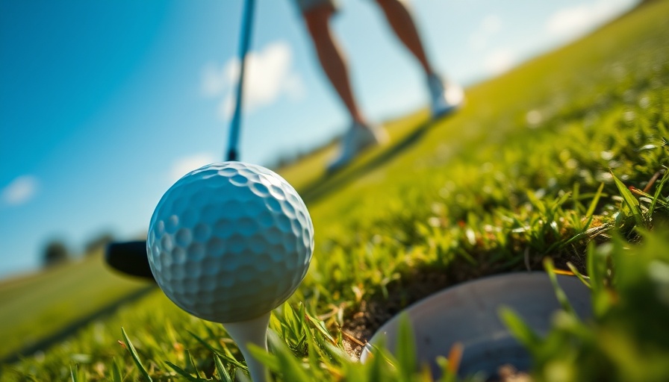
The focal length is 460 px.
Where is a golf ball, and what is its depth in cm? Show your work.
Pixel: (230, 241)
Opposite edges: (151, 269), (307, 213)
Size in the image = sqrt((307 - 151)^2 + (269 - 213)^2) = 166 px
Real size ≈ 4.5 cm
Distance from the camera = focal length * real size / size in the image = 460 * 4.5 / 166 = 12.5 cm
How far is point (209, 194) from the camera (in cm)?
12.6
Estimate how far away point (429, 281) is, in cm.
16.3
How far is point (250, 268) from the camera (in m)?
0.121
